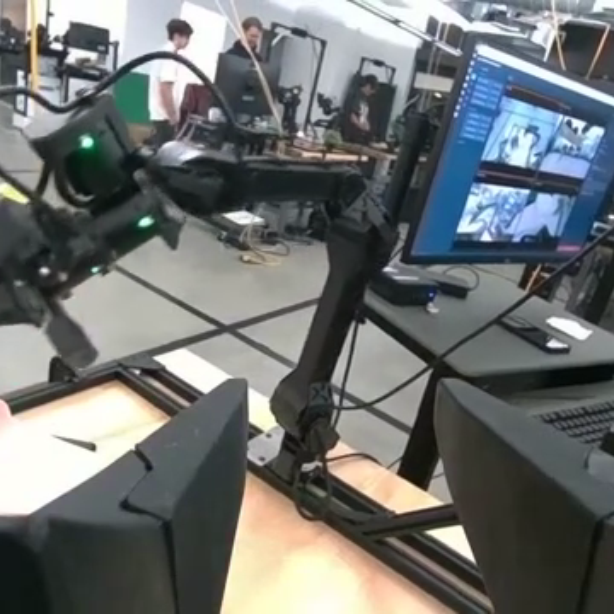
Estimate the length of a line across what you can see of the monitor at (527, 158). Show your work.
Actual size ≈ 39.0 cm
Opposite edges: (493, 261), (556, 72)
Size in the image = √((556 − 493)² + (261 − 72)²) = 199 px
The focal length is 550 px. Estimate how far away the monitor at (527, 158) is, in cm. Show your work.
Depth = focal length × actual size ÷ size in the image = 550 × 39.0 ÷ 199 = 107.8 cm
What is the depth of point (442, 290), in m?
1.30
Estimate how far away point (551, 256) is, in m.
1.35
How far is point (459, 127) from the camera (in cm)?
97.5
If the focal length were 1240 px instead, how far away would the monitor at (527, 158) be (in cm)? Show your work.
Depth = focal length × actual size ÷ size in the image = 1240 × 39.0 ÷ 199 = 243.0 cm
